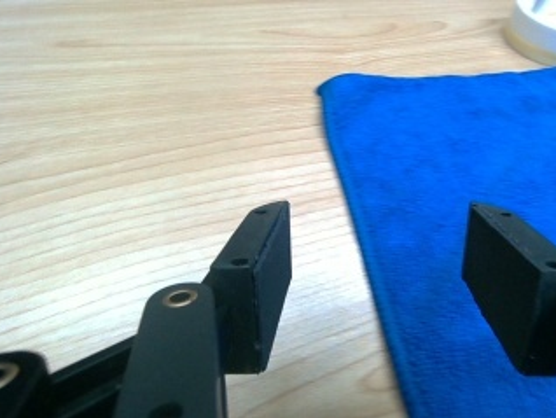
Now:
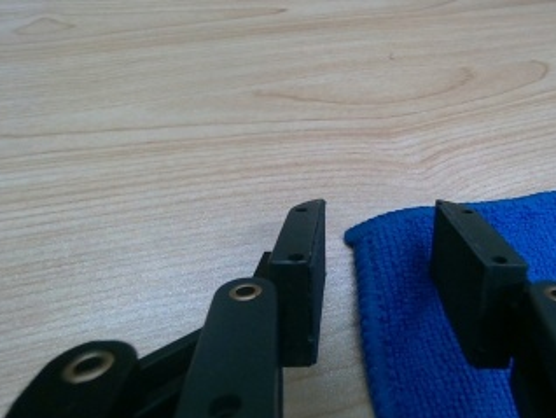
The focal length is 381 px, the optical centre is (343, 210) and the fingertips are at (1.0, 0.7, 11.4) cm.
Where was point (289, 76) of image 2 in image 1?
[282, 23]
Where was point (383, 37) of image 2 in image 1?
[340, 7]
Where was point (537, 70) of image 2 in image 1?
[438, 26]
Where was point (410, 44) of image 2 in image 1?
[357, 10]
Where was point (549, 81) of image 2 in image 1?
[446, 31]
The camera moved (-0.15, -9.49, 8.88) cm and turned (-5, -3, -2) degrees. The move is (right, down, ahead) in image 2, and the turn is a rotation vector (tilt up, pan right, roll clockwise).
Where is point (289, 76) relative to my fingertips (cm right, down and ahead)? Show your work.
In image 1: (282, 23)
Lens distortion: small
With the camera's turn undone = (282, 23) rotated by (5, 3, 2) degrees = (307, -21)
Parallax in y = -21 - 76 = -97 px
Pixels from centre = -21 - 210 = -231 px
Depth = (focal length · move down - pixels from centre · move ahead) / parallax = (381 · (-9.49) - (-231) · 8.88) / (-97) = (-3615.69 - (-2051.28)) / (-97) = -1564.41 / (-97) = 16.1 cm
Right of the camera = (x - centre x) · depth / focal length = (289 - 343) · 16.1 / 381 = -2.3 cm
Down from the camera = (y - centre y) · depth / focal length = (76 - 210) · 16.1 / 381 = -5.7 cm
Offset = (right, down, depth) - fingertips = (-2.3, -5.7, 16.1) - (1.0, 0.7, 11.4) = (-3.3, -6.4, 4.7) cm
Between the fingers? no
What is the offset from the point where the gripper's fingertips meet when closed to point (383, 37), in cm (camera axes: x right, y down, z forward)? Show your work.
In image 1: (340, 7)
Lens distortion: small
With the camera's turn undone = (340, 7) rotated by (5, 3, 2) degrees = (368, -38)
Parallax in y = -38 - 37 = -75 px
Pixels from centre = -38 - 210 = -248 px
Depth = (focal length · move down - pixels from centre · move ahead) / parallax = (381 · (-9.49) - (-248) · 8.88) / (-75) = (-3615.69 - (-2202.24)) / (-75) = -1413.45 / (-75) = 18.8 cm
Right of the camera = (x - centre x) · depth / focal length = (383 - 343) · 18.8 / 381 = 2.0 cm
Down from the camera = (y - centre y) · depth / focal length = (37 - 210) · 18.8 / 381 = -8.5 cm
Offset = (right, down, depth) - fingertips = (2.0, -8.5, 18.8) - (1.0, 0.7, 11.4) = (1.0, -9.2, 7.4) cm
Between the fingers? no
